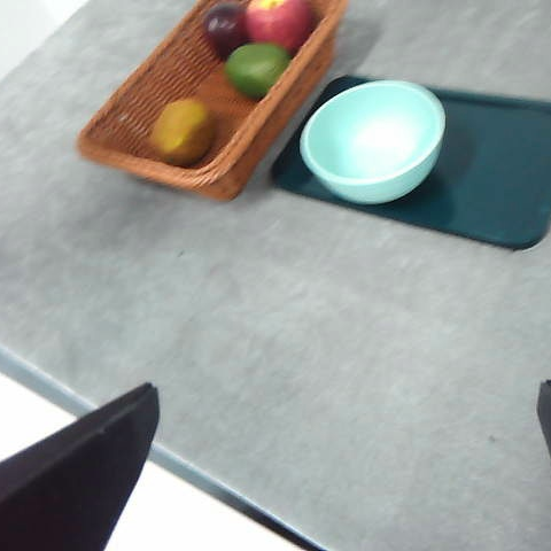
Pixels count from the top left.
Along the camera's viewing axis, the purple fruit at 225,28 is 56 cm out.
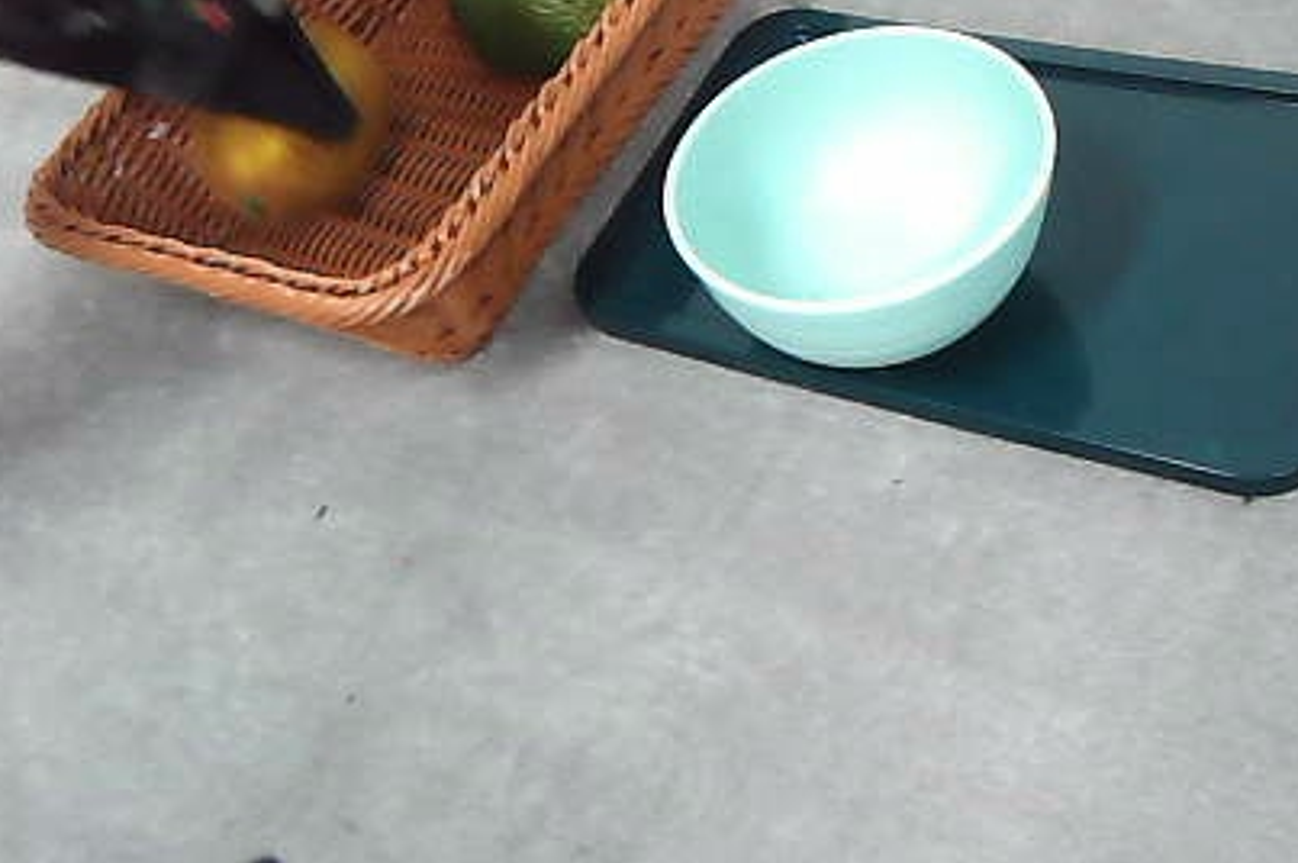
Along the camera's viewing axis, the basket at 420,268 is 45 cm out.
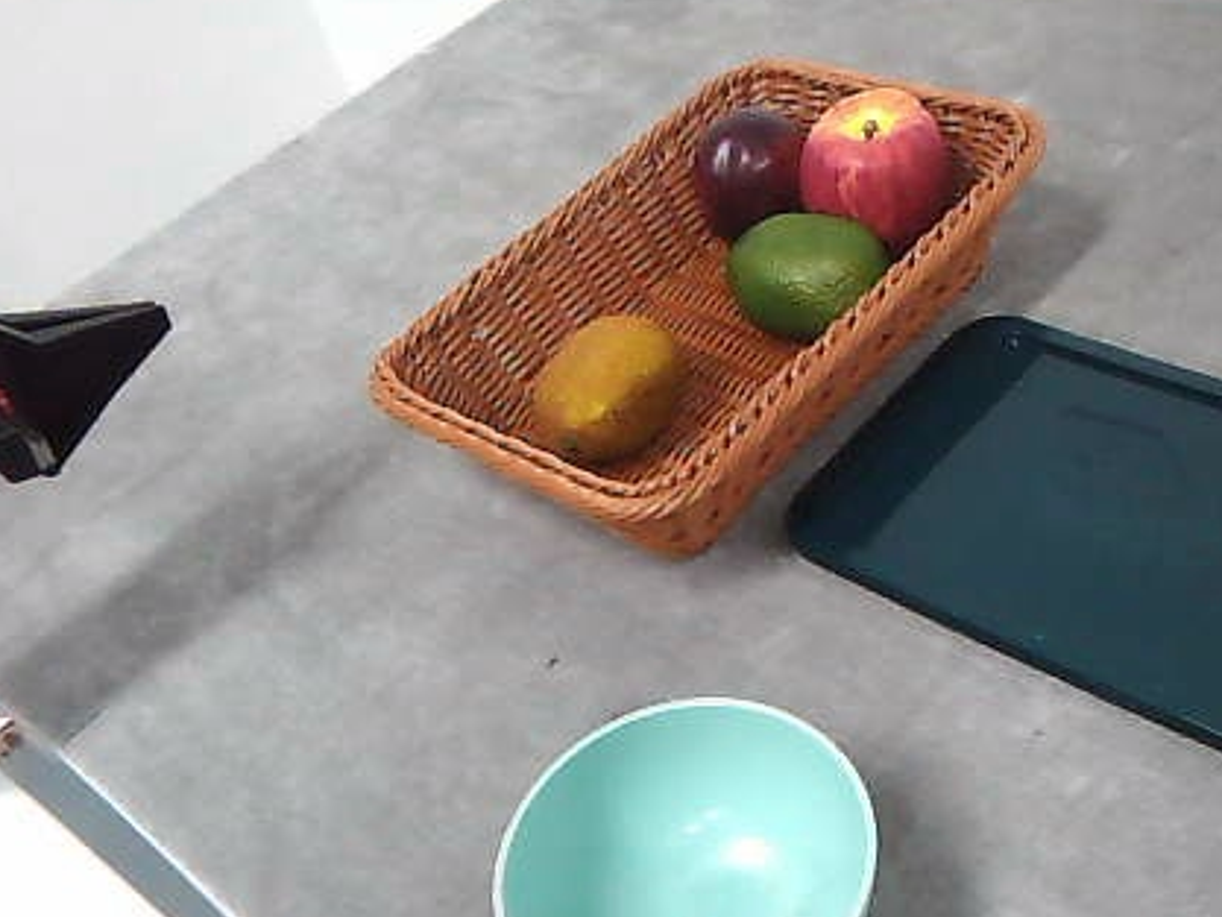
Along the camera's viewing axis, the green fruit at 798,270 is 57 cm out.
